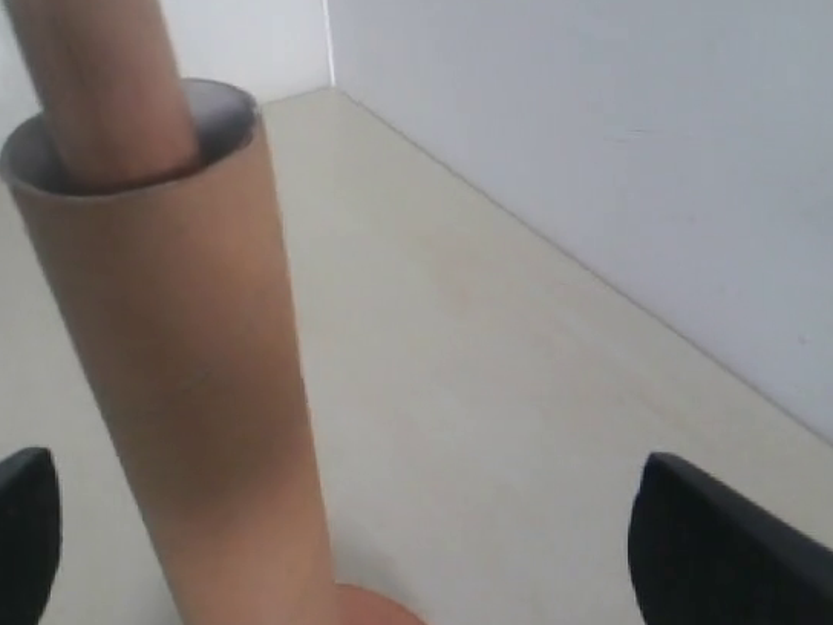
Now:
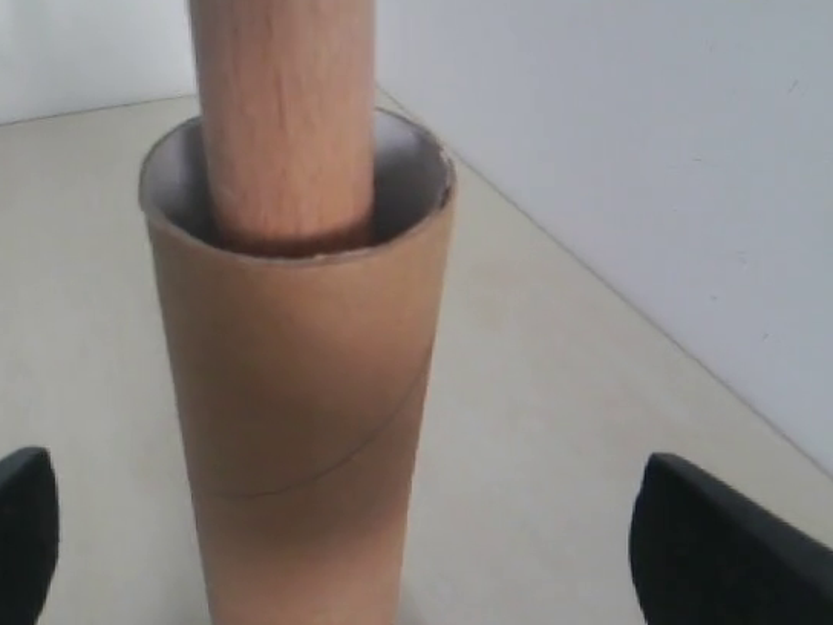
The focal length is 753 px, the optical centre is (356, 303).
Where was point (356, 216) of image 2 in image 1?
[180, 163]
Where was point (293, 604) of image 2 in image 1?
[199, 525]
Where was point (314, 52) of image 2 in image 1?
[97, 20]
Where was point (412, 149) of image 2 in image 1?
[236, 106]
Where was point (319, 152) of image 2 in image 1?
[124, 105]
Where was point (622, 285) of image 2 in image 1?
[592, 260]
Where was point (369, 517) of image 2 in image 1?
[248, 435]
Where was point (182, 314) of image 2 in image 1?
[40, 258]
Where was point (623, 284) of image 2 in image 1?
[593, 258]
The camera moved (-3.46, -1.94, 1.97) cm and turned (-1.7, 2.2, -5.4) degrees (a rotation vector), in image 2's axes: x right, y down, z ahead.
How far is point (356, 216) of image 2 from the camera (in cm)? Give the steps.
Match in image 1: (180, 163)
Lens distortion: small
Without the rotation = (180, 163) rotated by (1.7, -2.2, 5.4) degrees = (163, 121)
Disparity in x = 163 - 356 = -193 px
Pixels from centre = 163 - 356 = -193 px
Depth = (focal length × move right - pixels from centre × move ahead) / disparity = (753 × (-3.46) - (-193) × 1.97) / (-193) = (-2605.38 - (-380.21)) / (-193) = -2225.17 / (-193) = 11.5 cm
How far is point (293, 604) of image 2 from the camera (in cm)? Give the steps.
Match in image 1: (199, 525)
Lens distortion: small
Without the rotation = (199, 525) rotated by (1.7, -2.2, 5.4) degrees = (151, 486)
Disparity in x = 151 - 293 = -142 px
Pixels from centre = 151 - 356 = -205 px
Depth = (focal length × move right - pixels from centre × move ahead) / disparity = (753 × (-3.46) - (-205) × 1.97) / (-142) = (-2605.38 - (-403.85)) / (-142) = -2201.53 / (-142) = 15.5 cm
